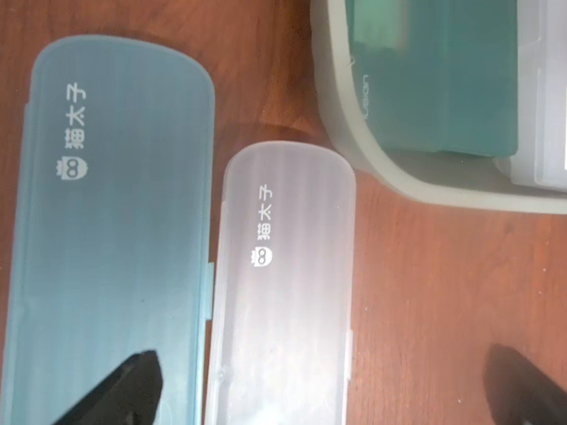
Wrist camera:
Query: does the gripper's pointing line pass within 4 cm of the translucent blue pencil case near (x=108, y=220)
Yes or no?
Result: No
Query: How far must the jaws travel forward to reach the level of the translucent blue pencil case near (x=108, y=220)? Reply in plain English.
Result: Still 6.4 cm.
